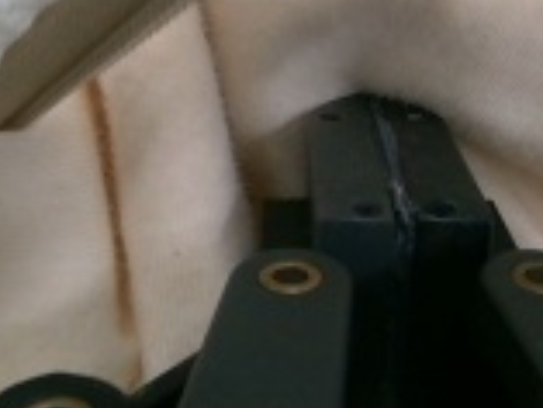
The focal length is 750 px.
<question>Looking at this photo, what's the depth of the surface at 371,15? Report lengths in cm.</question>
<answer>About 11.0 cm.</answer>
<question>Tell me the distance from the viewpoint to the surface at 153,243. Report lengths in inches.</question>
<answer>About 4.0 in.</answer>
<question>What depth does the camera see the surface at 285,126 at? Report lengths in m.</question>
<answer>About 0.115 m.</answer>
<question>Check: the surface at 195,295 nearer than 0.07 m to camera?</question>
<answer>No.</answer>
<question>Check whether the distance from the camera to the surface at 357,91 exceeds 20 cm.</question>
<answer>No.</answer>
